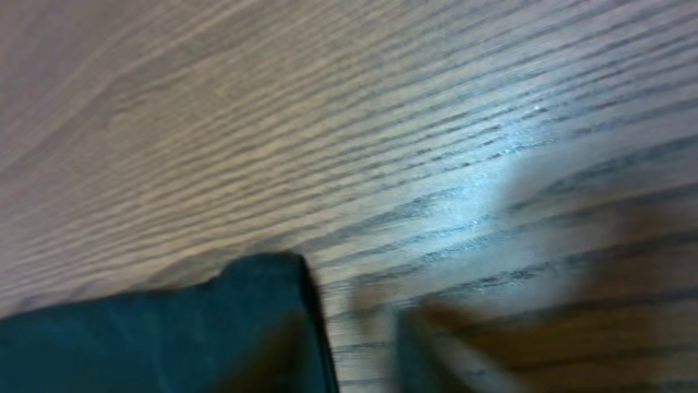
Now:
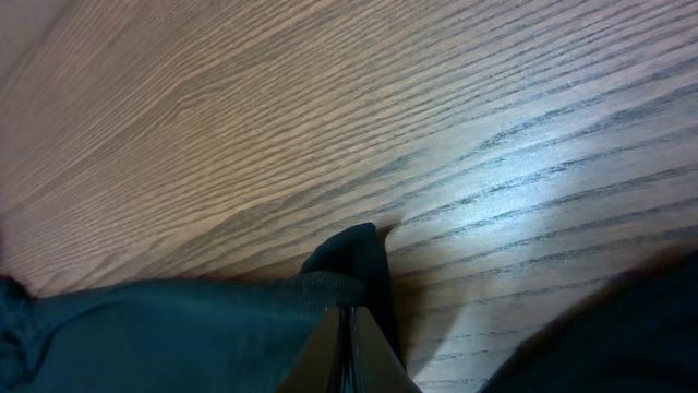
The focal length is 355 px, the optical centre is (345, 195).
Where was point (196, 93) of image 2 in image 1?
[134, 92]
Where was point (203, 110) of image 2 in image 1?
[141, 116]
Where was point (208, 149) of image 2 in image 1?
[148, 168]
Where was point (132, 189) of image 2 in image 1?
[55, 215]
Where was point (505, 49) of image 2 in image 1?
[594, 36]
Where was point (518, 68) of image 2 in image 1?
[618, 66]
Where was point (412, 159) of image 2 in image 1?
[437, 203]
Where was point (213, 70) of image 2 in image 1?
[155, 62]
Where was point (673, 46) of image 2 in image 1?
out of view
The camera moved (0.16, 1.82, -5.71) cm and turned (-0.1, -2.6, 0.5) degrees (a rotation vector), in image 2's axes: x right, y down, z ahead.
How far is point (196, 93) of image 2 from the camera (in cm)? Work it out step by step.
Same point in image 1: (134, 92)
Lens distortion: small
Corrected for the turn = (134, 92) rotated by (0.1, 2.6, -0.5) degrees = (154, 96)
Parallax in x = 154 - 196 = -42 px
Pixels from centre = 154 - 345 = -191 px
Depth = (focal length * move right - pixels from centre * move ahead) / parallax = (355 * 0.16 - (-191) * (-5.71)) / (-42) = (56.8 - 1090.61) / (-42) = -1033.81 / (-42) = 24.6 cm
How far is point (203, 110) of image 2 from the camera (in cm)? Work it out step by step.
Same point in image 1: (141, 116)
Lens distortion: small
Corrected for the turn = (141, 116) rotated by (0.1, 2.6, -0.5) degrees = (161, 119)
Parallax in x = 161 - 203 = -42 px
Pixels from centre = 161 - 345 = -184 px
Depth = (focal length * move right - pixels from centre * move ahead) / parallax = (355 * 0.16 - (-184) * (-5.71)) / (-42) = (56.8 - 1050.64) / (-42) = -993.84 / (-42) = 23.7 cm
